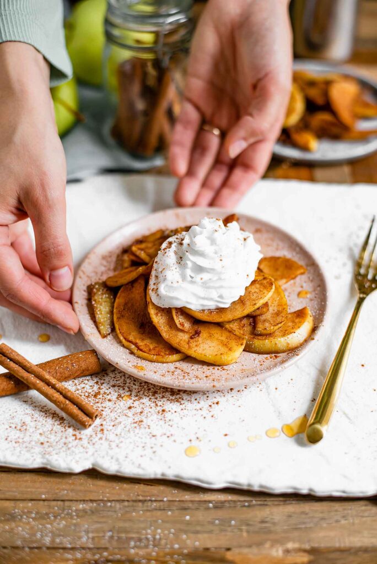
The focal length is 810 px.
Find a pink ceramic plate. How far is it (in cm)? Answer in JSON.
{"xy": [192, 367], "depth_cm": 54.2}
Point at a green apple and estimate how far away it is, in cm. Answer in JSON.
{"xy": [65, 106], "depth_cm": 75.2}
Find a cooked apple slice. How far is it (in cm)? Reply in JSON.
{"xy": [197, 337], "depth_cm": 54.6}
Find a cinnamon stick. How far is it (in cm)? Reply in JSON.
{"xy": [158, 114], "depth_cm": 72.5}
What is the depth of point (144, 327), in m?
0.56
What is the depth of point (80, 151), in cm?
75.2
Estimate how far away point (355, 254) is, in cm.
65.4
